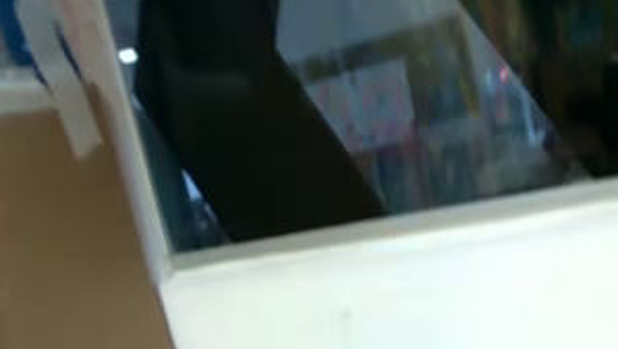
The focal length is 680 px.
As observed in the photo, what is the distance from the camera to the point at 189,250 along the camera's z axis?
31.73 inches

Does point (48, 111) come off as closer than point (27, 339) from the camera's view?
No

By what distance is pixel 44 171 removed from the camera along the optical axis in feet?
2.19

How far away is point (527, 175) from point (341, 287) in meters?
0.22

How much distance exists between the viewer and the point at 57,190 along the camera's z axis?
676 millimetres

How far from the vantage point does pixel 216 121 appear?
0.77 metres

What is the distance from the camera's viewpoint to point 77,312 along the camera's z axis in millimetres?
665

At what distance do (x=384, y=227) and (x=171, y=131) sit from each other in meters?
0.28

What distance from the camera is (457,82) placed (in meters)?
0.67

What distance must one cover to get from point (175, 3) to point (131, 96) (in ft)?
0.39

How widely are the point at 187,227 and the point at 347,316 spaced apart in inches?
8.86

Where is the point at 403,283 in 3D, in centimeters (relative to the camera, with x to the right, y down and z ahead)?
(9.6, 11.2, 68.7)

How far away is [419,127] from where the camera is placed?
2.249ft

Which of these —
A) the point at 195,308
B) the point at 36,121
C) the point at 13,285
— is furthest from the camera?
the point at 195,308

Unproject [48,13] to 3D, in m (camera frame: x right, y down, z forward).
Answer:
(-0.275, -0.168, 0.719)

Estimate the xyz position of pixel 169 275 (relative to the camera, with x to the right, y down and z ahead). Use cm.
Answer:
(-16.7, 12.0, 79.3)

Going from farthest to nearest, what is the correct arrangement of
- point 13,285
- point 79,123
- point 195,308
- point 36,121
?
point 195,308
point 79,123
point 36,121
point 13,285

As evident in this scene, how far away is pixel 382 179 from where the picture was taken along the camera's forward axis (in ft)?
2.32

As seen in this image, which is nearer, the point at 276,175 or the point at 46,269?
the point at 46,269

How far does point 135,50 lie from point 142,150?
11.8cm

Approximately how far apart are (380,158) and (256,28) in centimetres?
19.6

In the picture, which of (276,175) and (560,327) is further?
(276,175)

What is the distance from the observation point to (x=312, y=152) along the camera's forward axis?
73.3 cm
